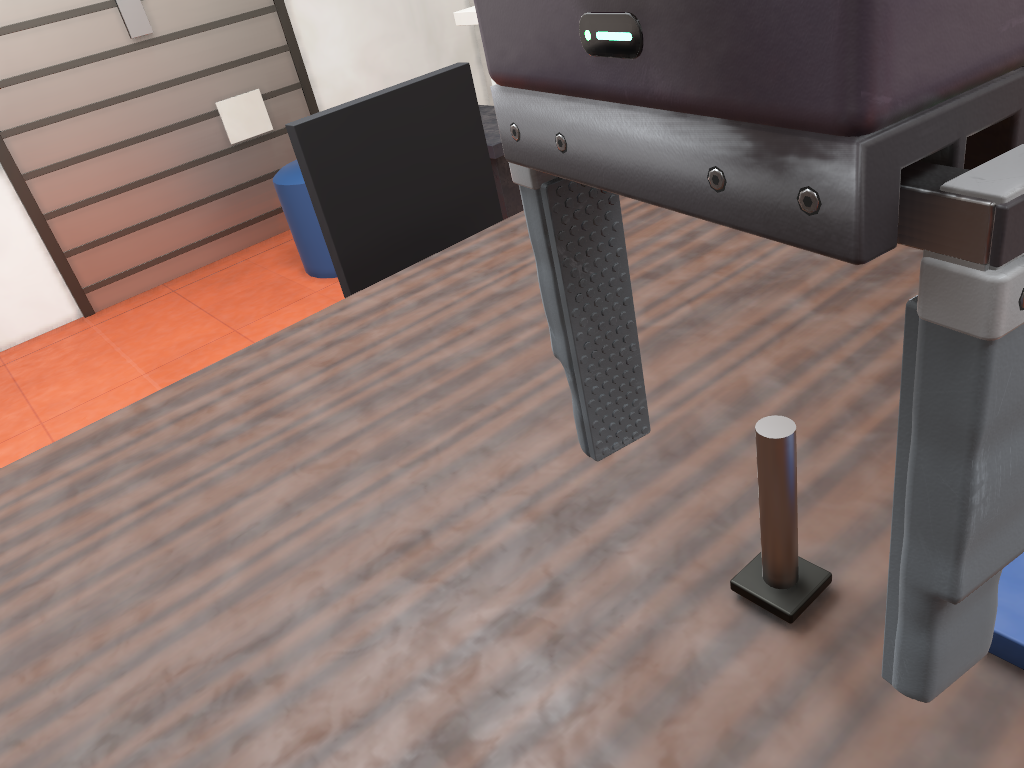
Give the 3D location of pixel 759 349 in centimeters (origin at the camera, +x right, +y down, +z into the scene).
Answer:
(26.0, -3.6, 83.4)

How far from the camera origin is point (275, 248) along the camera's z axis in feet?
13.073

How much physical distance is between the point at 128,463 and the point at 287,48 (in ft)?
11.629

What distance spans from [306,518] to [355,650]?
182mm

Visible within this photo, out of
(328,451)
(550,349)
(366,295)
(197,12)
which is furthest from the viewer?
(197,12)

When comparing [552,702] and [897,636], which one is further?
[552,702]

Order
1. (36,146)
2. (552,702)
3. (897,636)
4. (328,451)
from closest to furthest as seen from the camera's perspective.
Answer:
(897,636)
(552,702)
(328,451)
(36,146)

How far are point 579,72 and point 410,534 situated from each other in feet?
1.895

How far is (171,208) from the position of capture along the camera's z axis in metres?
3.791

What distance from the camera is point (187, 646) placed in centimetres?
63.6

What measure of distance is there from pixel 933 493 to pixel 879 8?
0.084 m

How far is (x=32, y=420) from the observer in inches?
113.68

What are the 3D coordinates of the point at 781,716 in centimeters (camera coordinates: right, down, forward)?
(16.4, 20.3, 48.5)

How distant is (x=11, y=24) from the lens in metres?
3.194

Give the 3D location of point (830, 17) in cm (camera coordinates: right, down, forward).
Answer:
(4.3, -5.0, 10.8)

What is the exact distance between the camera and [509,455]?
0.765 m

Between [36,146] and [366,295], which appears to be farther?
[36,146]

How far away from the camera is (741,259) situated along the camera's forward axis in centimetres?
102.0

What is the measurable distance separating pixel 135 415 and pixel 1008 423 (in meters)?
1.021

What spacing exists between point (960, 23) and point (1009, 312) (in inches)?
1.66

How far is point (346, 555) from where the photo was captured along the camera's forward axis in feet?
2.263

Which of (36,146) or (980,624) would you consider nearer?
(980,624)

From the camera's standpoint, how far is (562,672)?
1.782 ft
